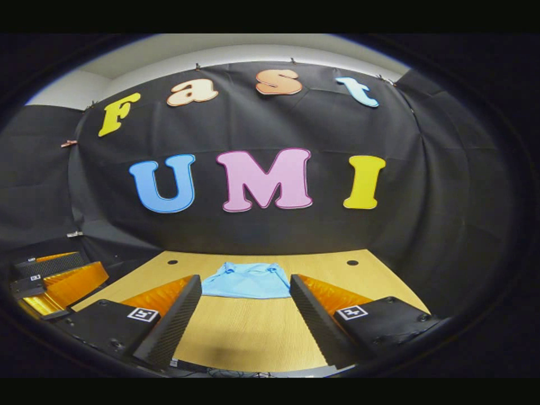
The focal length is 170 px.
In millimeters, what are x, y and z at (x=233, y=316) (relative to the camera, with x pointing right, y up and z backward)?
(-97, -397, -400)

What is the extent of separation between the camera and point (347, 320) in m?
0.059

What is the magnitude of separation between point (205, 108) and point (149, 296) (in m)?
0.750

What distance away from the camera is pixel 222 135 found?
2.030 feet

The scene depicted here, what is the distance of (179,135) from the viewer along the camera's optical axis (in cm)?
60.8

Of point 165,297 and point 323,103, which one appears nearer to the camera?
point 165,297

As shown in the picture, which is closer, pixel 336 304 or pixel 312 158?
pixel 336 304

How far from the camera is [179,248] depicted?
2.639 ft

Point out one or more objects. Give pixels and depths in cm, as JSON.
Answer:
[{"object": "folded blue shirt", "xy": [247, 280], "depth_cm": 62.3}]

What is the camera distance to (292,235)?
79.1 centimetres

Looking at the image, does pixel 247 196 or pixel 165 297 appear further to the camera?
pixel 247 196

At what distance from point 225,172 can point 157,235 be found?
1.720 ft

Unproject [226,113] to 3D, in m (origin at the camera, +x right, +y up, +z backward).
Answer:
(-0.157, 0.417, -0.585)

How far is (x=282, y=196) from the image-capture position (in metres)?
0.715

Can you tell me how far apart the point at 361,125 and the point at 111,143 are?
3.886 feet

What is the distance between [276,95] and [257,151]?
0.303 meters

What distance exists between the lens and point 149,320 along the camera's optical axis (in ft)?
0.152

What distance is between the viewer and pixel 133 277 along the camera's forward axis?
0.533 meters
